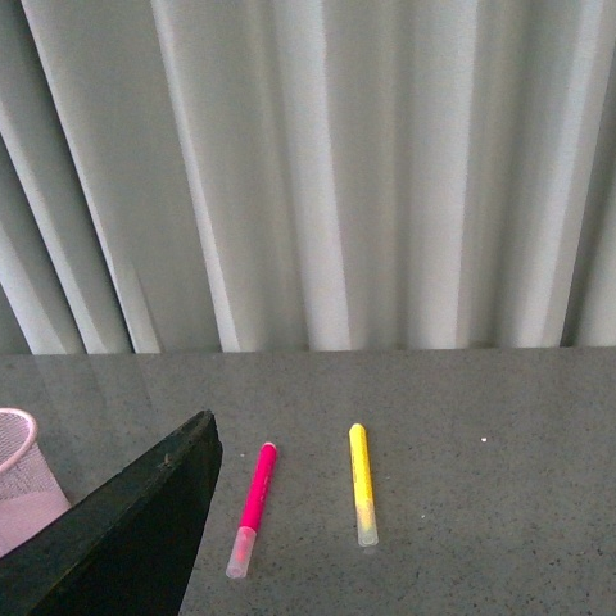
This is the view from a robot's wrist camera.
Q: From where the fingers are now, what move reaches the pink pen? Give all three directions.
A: 113 mm left, 285 mm down, 212 mm forward
